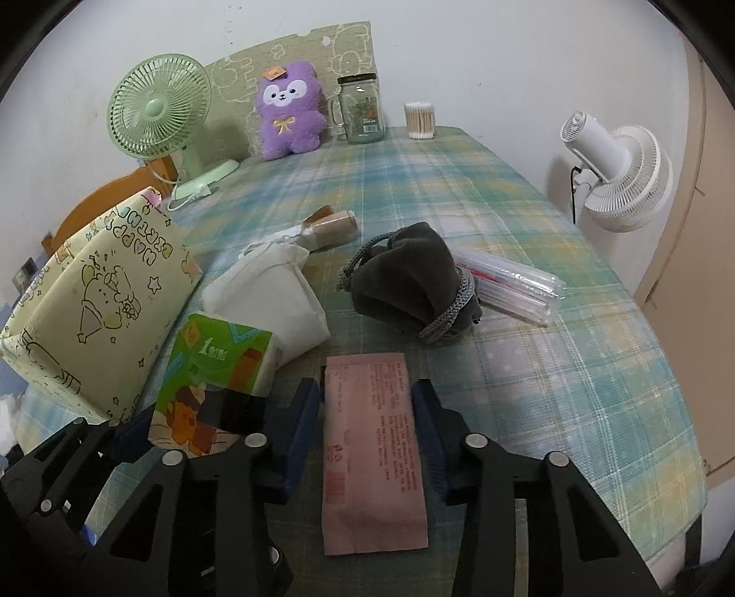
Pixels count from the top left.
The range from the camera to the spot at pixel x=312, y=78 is 0.413 meters.
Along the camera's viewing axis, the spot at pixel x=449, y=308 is 0.119 meters out.
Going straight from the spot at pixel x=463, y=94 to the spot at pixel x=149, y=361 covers 0.712 meters.
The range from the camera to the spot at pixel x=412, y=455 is 0.101 meters.
